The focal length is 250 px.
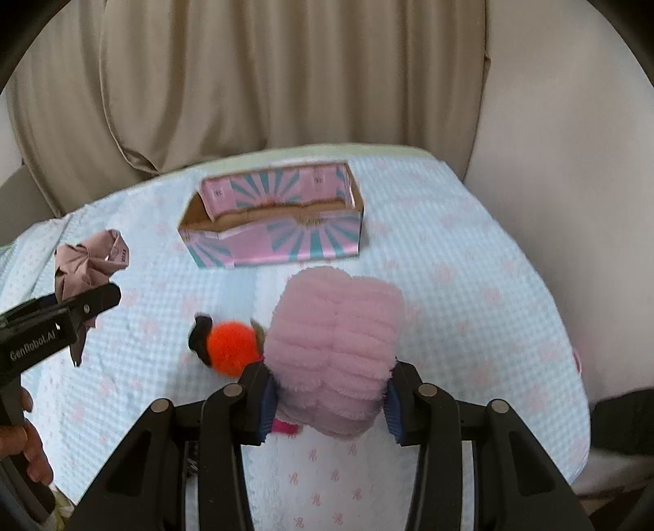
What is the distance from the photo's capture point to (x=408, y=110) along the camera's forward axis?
0.77 meters

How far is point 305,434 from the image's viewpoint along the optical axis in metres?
0.27

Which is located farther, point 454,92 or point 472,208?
point 454,92

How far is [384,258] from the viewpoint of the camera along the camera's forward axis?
1.448ft

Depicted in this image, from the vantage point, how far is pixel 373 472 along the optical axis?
0.746ft

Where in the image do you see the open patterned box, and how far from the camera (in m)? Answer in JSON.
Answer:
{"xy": [274, 245], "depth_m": 0.414}

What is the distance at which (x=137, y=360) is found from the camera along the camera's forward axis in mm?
318

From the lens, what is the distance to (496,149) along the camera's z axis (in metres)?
0.62

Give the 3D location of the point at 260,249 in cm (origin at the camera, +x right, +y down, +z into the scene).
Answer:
(-11.6, -5.3, 41.8)

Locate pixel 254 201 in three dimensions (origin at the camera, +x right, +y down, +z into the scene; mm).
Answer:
(-163, -175, 522)

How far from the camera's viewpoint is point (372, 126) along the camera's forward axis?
2.633 ft

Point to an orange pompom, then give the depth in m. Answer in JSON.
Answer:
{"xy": [230, 347], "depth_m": 0.288}

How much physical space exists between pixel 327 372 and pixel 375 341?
0.070 feet

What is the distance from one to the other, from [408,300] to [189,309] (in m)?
0.37

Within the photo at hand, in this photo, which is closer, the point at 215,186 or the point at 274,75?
the point at 215,186

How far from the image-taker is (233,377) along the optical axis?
11.78 inches

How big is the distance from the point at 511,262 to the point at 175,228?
76.3 cm

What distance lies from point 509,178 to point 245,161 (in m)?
0.86

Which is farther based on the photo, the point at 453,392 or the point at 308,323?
the point at 453,392
